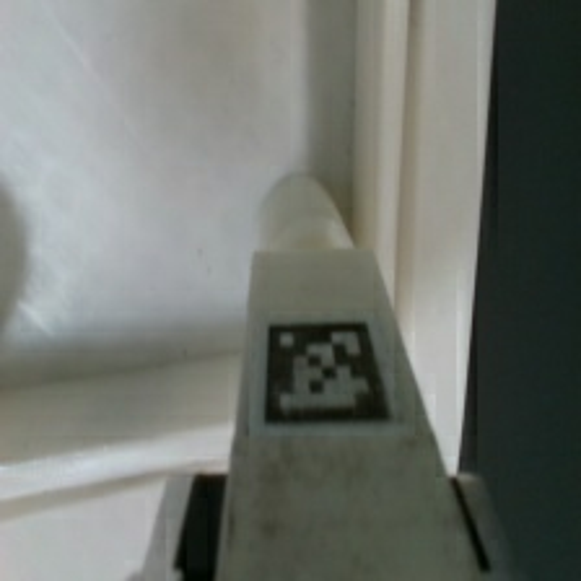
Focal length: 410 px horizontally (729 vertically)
- How far apart are the spot at pixel column 558, row 60 and the spot at pixel column 221, row 351 in real space, point to point (centimeters)?
- ~13.3 centimetres
- Say which is more distant from the camera: the spot at pixel column 32, row 42 or the spot at pixel column 558, row 60.
- The spot at pixel column 558, row 60
- Of the spot at pixel column 45, row 517 and the spot at pixel column 561, row 79, which one is farther from the camera?
- The spot at pixel column 561, row 79
- Estimate the true distance between the spot at pixel column 32, row 42 and the spot at pixel column 45, row 517. (in centimeters)
- ~7.6 centimetres
- Depth of the spot at pixel column 221, row 351 from the viewer (centimeters)?
- ~14.4 centimetres
- Please report the distance between the lens and the spot at pixel column 37, row 408. (in centimeters)
- ~12.3 centimetres
- what depth is the spot at pixel column 252, row 105 at
(in centimeters)
- ~12.9 centimetres
